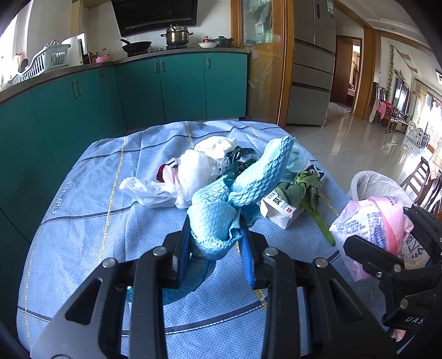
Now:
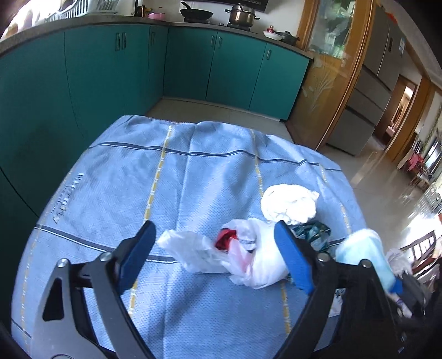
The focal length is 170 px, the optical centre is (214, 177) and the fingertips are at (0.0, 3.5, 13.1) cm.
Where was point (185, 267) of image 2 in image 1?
[138, 201]
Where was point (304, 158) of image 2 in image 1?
[233, 126]
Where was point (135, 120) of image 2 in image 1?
[101, 142]
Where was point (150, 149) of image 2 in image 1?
[113, 154]
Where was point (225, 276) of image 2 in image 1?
[171, 208]
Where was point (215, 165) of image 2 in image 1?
[158, 150]
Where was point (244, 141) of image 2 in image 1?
[178, 129]
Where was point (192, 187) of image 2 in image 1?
[143, 166]
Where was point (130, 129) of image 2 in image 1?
[98, 148]
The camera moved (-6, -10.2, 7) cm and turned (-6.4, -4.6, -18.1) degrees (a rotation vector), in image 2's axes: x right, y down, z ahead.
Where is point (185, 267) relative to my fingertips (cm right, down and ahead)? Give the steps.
In image 1: (138, 201)
Lens distortion: too large to triangulate
Depth by eye ≈ 14.1 cm
Right of the camera ≈ -2.7 cm
Down from the camera ≈ 8.3 cm
Offset = (right, down, depth) - fingertips = (-2.7, 8.3, 14.1) - (0.0, 3.5, 13.1) = (-2.7, 4.8, 1.0) cm
Between the fingers? no
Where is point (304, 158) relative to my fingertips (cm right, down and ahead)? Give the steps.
In image 1: (233, 126)
Lens distortion: large, but it has little effect on this depth
With the camera's turn undone = (233, 126) rotated by (6.4, 4.6, 18.1) degrees = (267, 115)
Disparity in y = 115 - 158 = -43 px
Pixels from centre = 115 - 177 = -62 px
Depth = (focal length * move down - pixels from centre * move ahead) / disparity = (170 * (-10.2) - (-62) * 7) / (-43) = (-1734 - (-434)) / (-43) = -1300 / (-43) = 30.2 cm
Right of the camera ≈ 18.0 cm
Down from the camera ≈ -3.8 cm
Offset = (right, down, depth) - fingertips = (18.0, -3.8, 30.2) - (0.0, 3.5, 13.1) = (18.0, -7.3, 17.1) cm
Between the fingers? no
